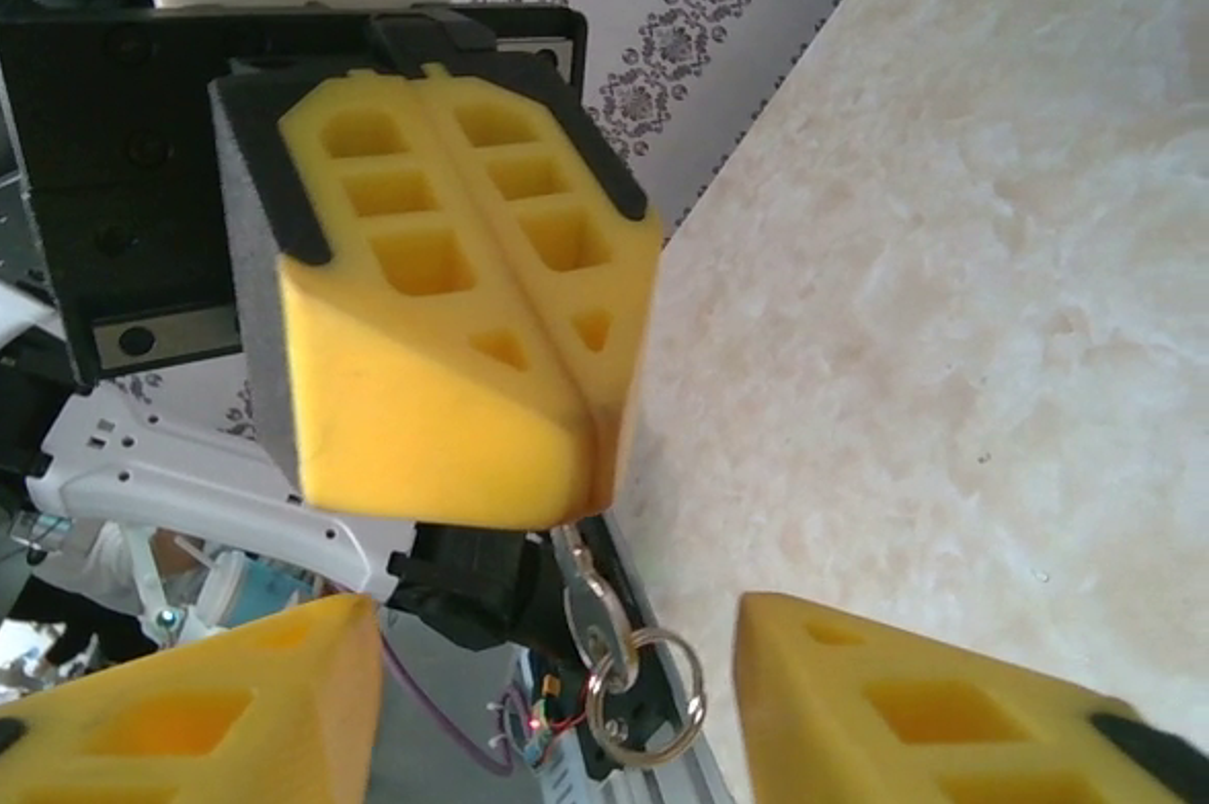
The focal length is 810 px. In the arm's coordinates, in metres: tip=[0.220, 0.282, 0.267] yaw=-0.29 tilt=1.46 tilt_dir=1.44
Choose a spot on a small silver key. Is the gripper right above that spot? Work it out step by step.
Small silver key: at (594, 597)
Going straight down, the gripper lands: below the image
Offset right in the image ≈ -0.183 m
Offset up in the image ≈ 0.173 m
Image right, in the arm's axes = (cos(yaw), sin(yaw)) = (cos(-0.29), sin(-0.29)) = (0.958, -0.286)
Image up, in the arm's axes = (-sin(yaw), cos(yaw)) = (0.286, 0.958)
Move = offset right × image right + offset up × image up = -0.183 × (0.958, -0.286) + 0.173 × (0.286, 0.958) = (-0.126, 0.218) m
Target = tip + move = (0.220, 0.282) + (-0.126, 0.218) = (0.094, 0.500) m
Length of the move = √((-0.126)² + 0.218²) = 0.252 m
Lined up (within 0.02 m)? 0.252 ≥ 0.02, so no
